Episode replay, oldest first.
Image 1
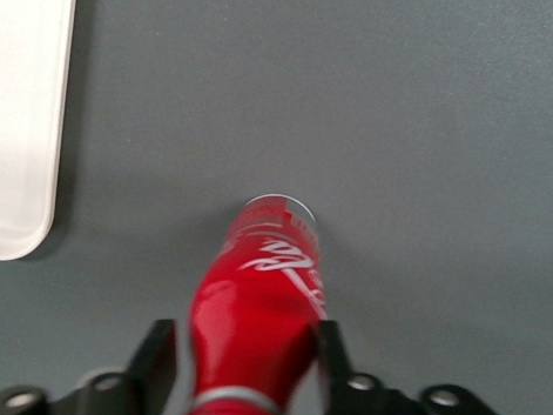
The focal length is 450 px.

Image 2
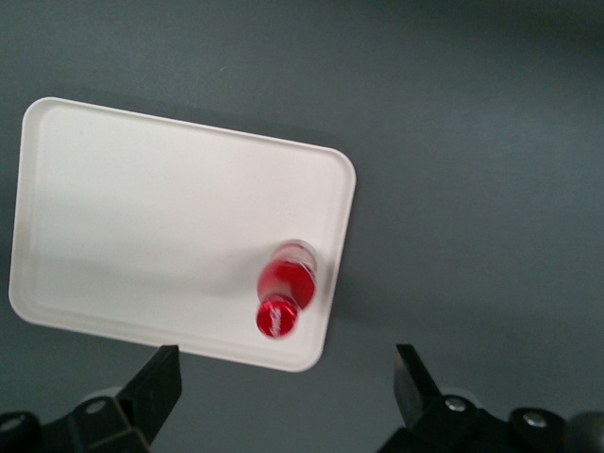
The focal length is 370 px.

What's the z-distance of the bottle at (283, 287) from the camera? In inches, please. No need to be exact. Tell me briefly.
Estimated at 11 inches.
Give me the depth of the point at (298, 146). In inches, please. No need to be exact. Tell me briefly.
Roughly 16 inches from the viewpoint.
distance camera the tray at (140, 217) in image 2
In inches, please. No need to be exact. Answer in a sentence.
The camera is 17 inches from the tray at (140, 217) in image 2.
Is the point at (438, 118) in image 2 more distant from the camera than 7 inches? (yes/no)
yes
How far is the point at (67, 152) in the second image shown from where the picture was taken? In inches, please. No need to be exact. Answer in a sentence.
The camera is 16 inches from the point at (67, 152) in the second image shown.
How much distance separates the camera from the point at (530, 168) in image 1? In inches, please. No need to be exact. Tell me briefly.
Depth: 11 inches.
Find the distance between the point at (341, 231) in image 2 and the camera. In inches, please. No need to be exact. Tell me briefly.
17 inches.
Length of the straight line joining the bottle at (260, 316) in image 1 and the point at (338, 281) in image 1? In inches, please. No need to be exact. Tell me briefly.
Estimated: 6 inches.
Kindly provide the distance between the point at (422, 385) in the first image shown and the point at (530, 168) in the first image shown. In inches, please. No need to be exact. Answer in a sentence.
That's roughly 6 inches.
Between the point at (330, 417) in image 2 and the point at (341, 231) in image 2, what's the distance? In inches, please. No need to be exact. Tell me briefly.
roughly 9 inches
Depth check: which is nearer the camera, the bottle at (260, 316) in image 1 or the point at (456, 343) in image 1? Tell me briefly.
The bottle at (260, 316) in image 1, it seems.
